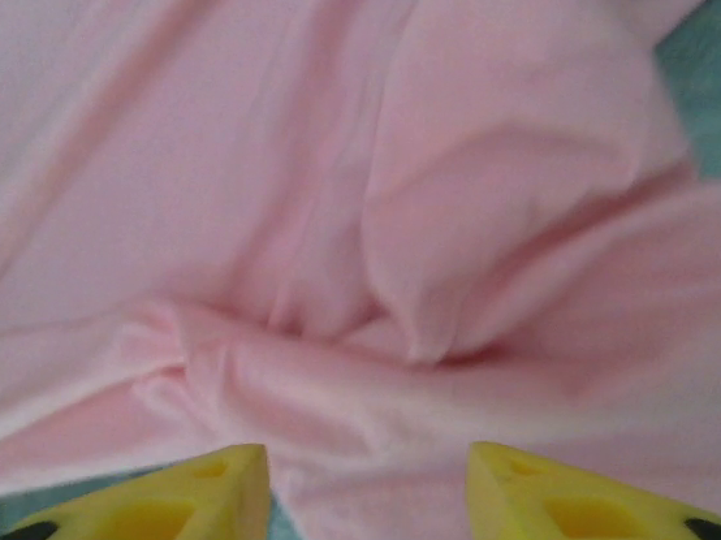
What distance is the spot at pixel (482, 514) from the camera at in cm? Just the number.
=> 8.2
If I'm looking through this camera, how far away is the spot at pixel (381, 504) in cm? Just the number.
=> 16.8
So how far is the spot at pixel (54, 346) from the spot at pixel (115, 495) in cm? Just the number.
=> 18.6
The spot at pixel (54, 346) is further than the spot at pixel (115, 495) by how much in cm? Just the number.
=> 15.5
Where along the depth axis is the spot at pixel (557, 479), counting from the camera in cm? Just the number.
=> 7.3
